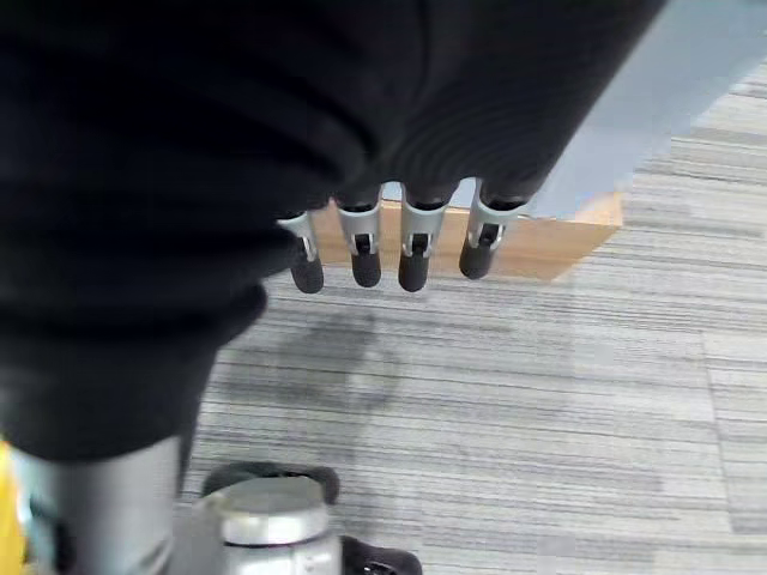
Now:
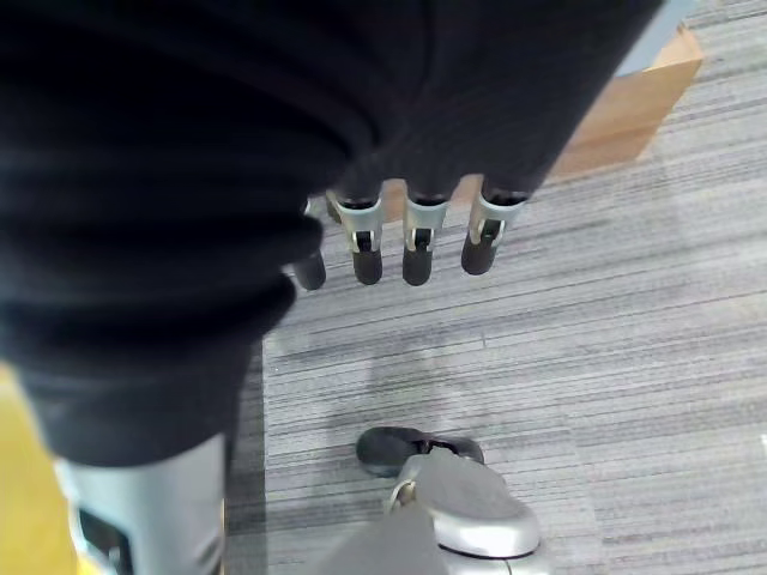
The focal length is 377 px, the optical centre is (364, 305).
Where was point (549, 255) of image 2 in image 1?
[451, 349]
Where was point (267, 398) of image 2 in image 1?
hidden
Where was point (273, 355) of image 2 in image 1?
hidden
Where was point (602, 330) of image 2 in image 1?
[477, 434]
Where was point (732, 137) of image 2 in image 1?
[640, 285]
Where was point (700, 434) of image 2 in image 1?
[533, 556]
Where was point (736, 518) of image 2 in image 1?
out of view
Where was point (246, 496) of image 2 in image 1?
hidden
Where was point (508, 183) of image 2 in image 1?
on the gripper
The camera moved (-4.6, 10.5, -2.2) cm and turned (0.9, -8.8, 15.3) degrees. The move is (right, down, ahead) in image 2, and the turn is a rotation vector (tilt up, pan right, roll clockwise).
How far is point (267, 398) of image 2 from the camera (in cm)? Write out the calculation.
Same point in image 1: hidden, so can't triangulate
Estimated depth ≈ 61.4 cm
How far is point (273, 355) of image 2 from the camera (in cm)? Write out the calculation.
Same point in image 1: hidden, so can't triangulate
Estimated depth ≈ 62.6 cm
